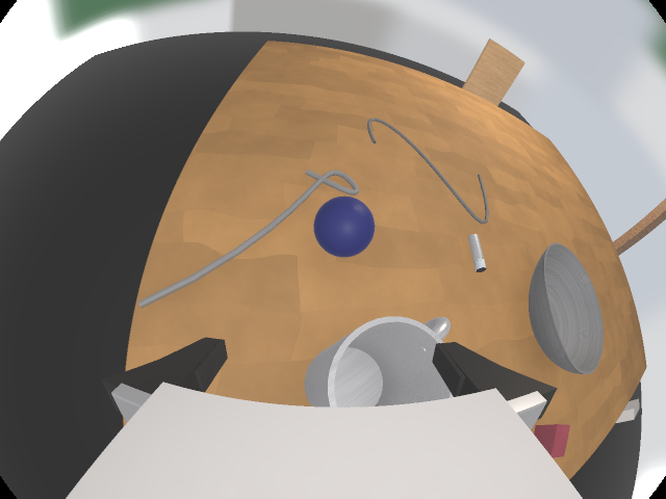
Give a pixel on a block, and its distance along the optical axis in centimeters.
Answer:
(546,431), 16.3 centimeters

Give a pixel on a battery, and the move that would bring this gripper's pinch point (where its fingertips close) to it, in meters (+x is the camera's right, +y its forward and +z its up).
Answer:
[477,253], offset (0.181, 0.187, 0.037)

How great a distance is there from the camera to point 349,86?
460 mm

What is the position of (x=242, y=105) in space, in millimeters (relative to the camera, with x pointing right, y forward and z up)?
(-150, 351, 240)

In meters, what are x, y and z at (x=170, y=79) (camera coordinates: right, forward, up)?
(-1.589, 1.679, 1.660)

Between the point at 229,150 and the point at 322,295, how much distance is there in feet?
0.73

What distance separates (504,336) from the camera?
0.791 feet

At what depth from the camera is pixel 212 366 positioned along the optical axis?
7.7 cm

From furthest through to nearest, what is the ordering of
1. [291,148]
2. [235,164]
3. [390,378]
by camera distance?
[291,148] > [235,164] > [390,378]

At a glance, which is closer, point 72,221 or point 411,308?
point 411,308

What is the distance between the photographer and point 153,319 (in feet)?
0.58

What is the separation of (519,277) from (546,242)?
0.16 meters

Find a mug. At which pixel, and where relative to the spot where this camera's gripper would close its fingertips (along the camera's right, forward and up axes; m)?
(380, 365), offset (0.041, 0.103, -0.057)

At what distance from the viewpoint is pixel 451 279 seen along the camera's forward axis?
0.26m

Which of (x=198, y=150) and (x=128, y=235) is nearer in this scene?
(x=198, y=150)

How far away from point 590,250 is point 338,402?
2.454 ft

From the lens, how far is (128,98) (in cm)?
145.3

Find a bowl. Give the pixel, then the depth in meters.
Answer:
[567,311], 0.269 meters

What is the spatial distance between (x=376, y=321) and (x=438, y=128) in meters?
0.48

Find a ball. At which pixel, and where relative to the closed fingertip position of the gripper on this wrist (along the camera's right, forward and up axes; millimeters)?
(343, 227), offset (10, 112, 60)

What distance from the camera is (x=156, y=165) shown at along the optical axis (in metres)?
1.14

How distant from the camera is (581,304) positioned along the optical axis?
0.838 feet
